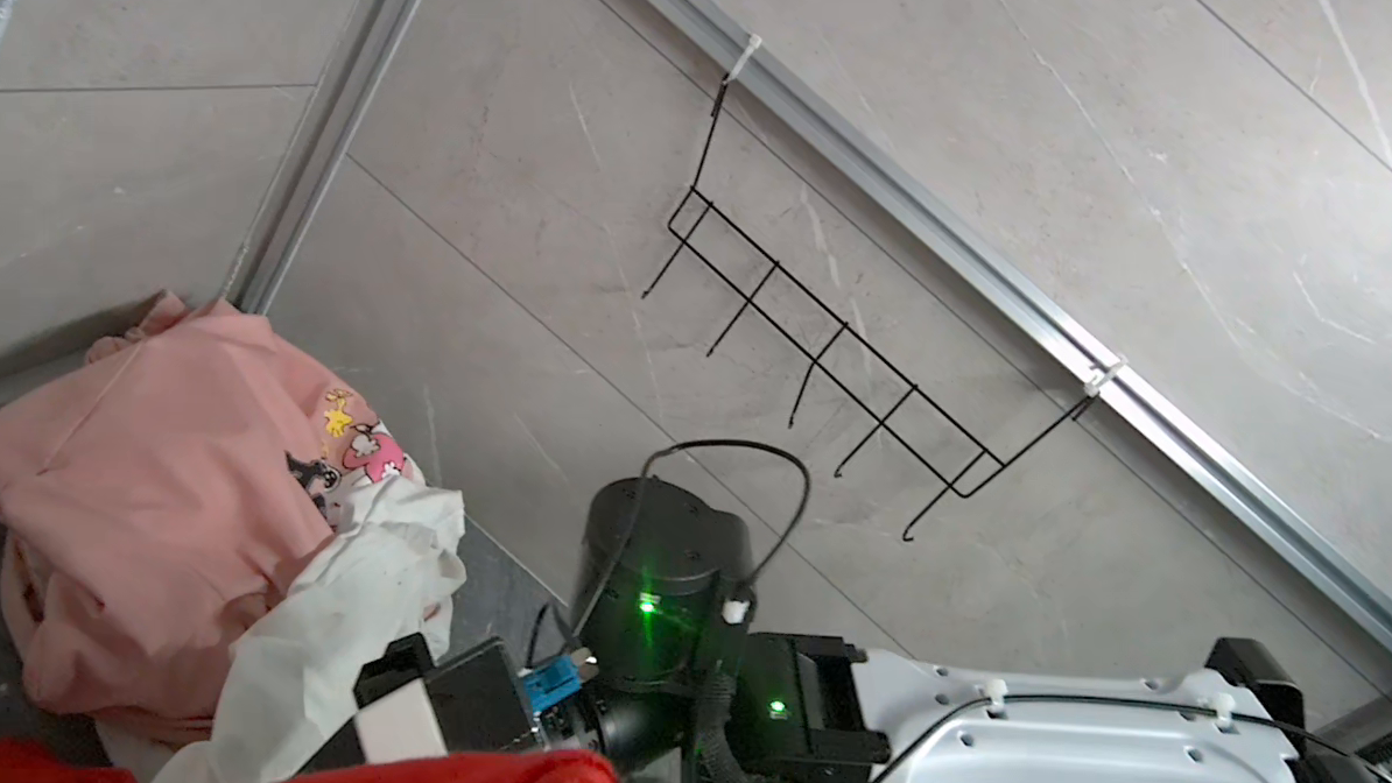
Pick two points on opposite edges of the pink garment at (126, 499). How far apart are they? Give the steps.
Real size ≈ 27.3 cm
Opposite edges: (23, 662), (244, 316)
Size in the image = √((244 − 23)² + (662 − 316)²) = 411 px
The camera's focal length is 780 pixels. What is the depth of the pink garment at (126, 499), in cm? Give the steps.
Depth = focal length × real size ÷ size in the image = 780 × 27.3 ÷ 411 = 51.8 cm
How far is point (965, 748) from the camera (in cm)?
31.4
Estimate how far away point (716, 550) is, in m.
0.303
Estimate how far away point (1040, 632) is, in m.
0.712
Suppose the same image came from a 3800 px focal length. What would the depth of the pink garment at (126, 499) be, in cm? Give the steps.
Depth = focal length × real size ÷ size in the image = 3800 × 27.3 ÷ 411 = 252.4 cm
